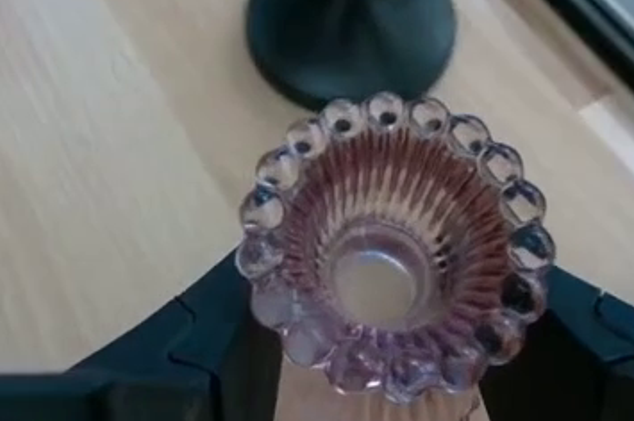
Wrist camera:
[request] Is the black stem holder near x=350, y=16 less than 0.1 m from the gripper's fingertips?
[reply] yes
